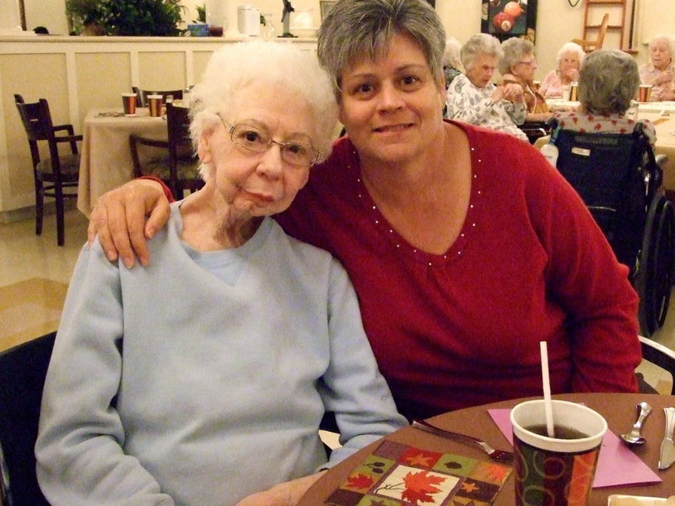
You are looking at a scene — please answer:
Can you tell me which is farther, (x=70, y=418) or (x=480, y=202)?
(x=480, y=202)

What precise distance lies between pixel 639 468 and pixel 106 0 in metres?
6.05

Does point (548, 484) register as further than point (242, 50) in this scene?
No

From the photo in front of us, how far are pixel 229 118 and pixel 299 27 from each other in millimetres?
6652

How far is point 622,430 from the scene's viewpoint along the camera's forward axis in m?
1.04

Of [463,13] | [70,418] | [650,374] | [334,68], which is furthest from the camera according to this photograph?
[463,13]

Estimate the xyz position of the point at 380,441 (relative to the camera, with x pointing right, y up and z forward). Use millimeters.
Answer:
(62, -273, 1044)

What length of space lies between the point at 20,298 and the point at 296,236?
294 cm

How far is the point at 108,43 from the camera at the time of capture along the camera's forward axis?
6.00m

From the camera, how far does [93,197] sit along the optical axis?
4.74 metres

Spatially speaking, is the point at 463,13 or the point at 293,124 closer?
the point at 293,124

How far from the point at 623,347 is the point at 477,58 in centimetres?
344

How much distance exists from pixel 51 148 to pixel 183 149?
861 mm

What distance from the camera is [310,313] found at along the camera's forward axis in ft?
4.42

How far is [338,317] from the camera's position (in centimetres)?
137

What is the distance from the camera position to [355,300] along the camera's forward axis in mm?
1396

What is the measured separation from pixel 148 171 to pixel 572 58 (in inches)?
159

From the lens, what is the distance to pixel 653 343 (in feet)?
5.14

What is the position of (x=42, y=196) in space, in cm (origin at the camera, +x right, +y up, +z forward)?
(-210, 40, 514)

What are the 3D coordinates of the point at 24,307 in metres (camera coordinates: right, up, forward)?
(-1.66, -0.29, 3.80)

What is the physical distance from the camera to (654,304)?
11.4 ft

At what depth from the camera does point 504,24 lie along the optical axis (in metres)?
9.73

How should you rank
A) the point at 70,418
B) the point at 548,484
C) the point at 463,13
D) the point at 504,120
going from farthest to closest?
1. the point at 463,13
2. the point at 504,120
3. the point at 70,418
4. the point at 548,484
